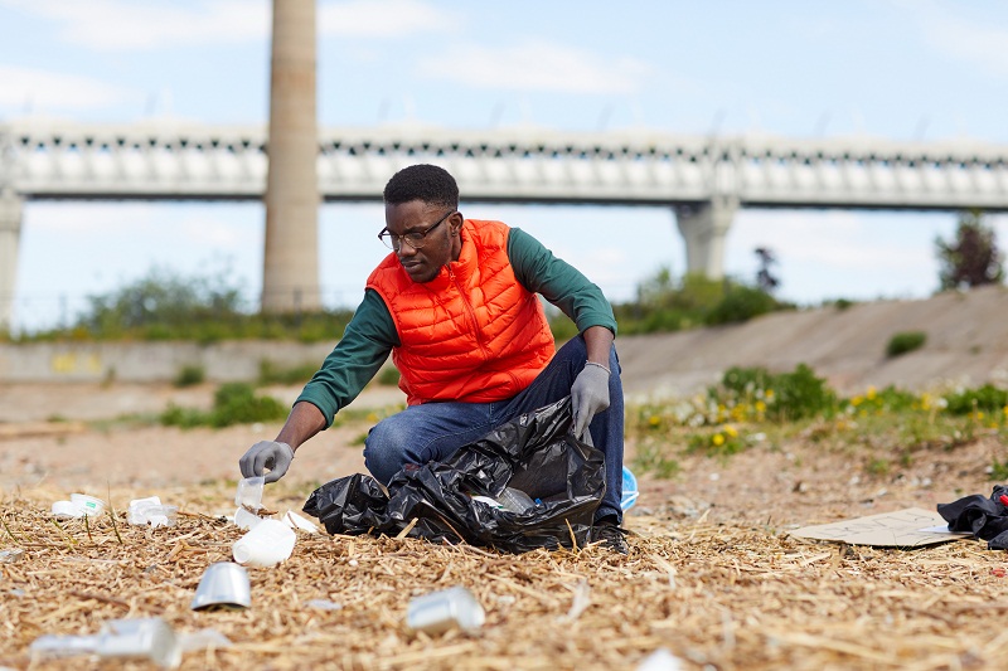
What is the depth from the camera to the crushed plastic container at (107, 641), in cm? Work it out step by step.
Edge pixels: (31, 643), (181, 656)
Real size across the view ≈ 34.2 cm
Size in the image = √((181 - 31)² + (656 - 643)²) = 151 px
Focal length ≈ 1090 px
Depth = focal length · real size / size in the image = 1090 · 34.2 / 151 = 246.9 cm
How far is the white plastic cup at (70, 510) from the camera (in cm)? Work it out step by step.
Edge pixels: (51, 510), (85, 510)
Real size across the view ≈ 14.6 cm
Size in the image = 85 - 51 = 34 px
Depth = focal length · real size / size in the image = 1090 · 14.6 / 34 = 468.1 cm
